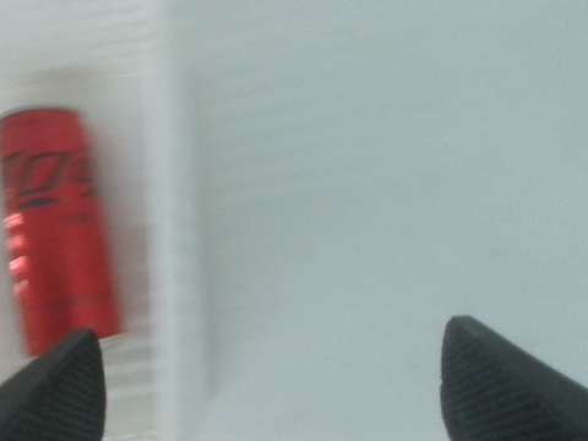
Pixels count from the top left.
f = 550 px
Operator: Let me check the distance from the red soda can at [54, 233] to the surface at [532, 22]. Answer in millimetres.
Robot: I get 332 mm.
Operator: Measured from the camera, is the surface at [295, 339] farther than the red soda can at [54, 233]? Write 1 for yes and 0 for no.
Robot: 1
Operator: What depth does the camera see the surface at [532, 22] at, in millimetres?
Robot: Depth: 381 mm.
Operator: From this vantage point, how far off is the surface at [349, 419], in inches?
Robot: It's 14.1 in away.
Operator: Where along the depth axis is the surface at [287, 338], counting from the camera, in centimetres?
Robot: Around 36.5 cm.
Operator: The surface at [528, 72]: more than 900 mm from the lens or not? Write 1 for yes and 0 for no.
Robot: 0
